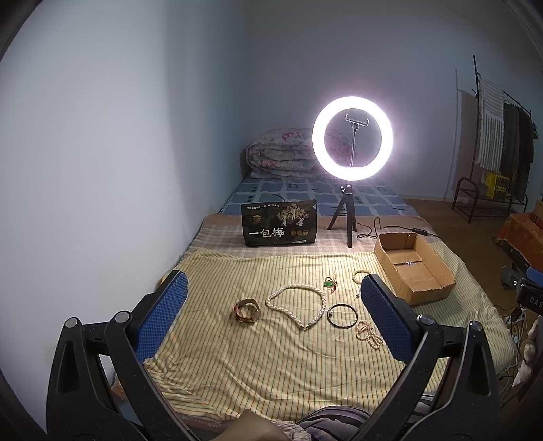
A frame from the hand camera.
> Let me know the depth of point (425, 75).
approx. 130.6 centimetres
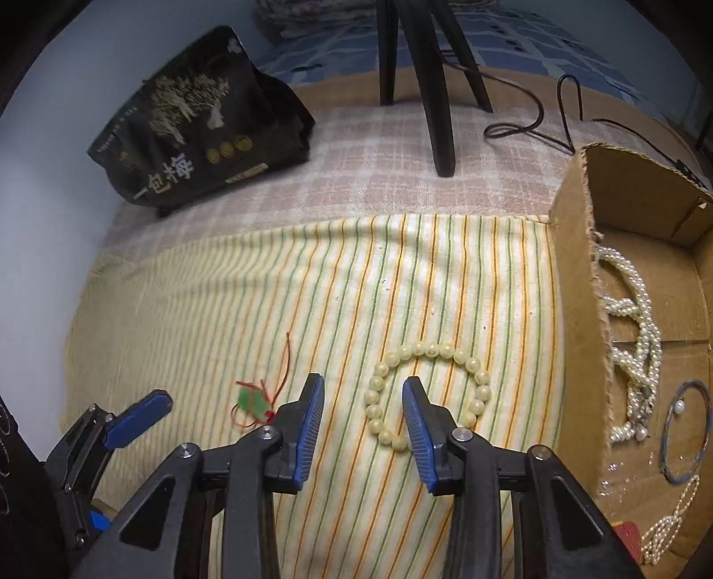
> Let me know the depth of point (579, 211).
approx. 8.2 centimetres
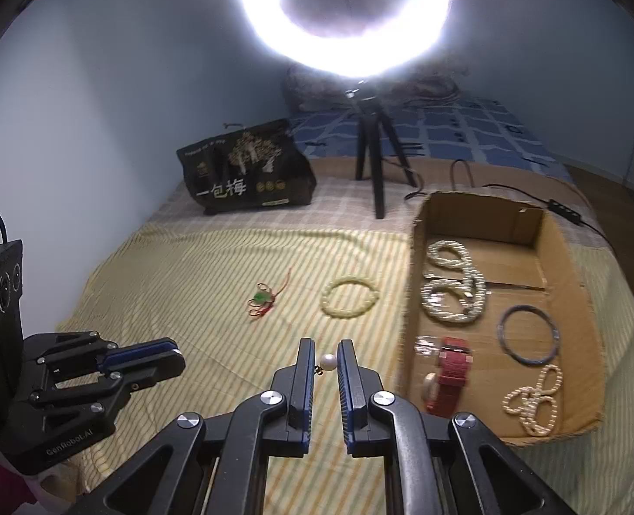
> Let me know the depth of point (545, 203).
approx. 33.6 centimetres
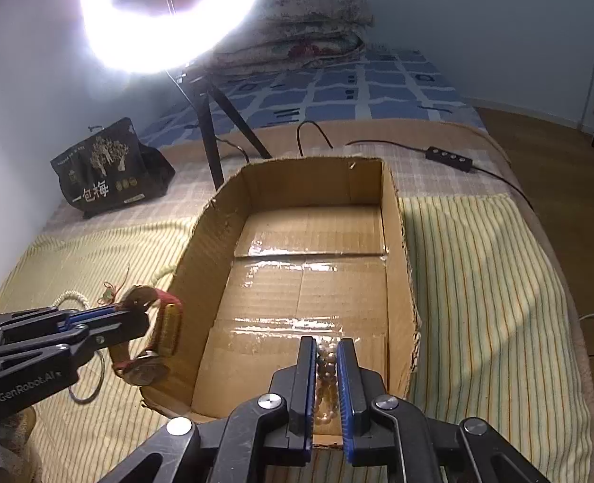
> Let me know the depth of point (275, 53).
approx. 94.2 centimetres
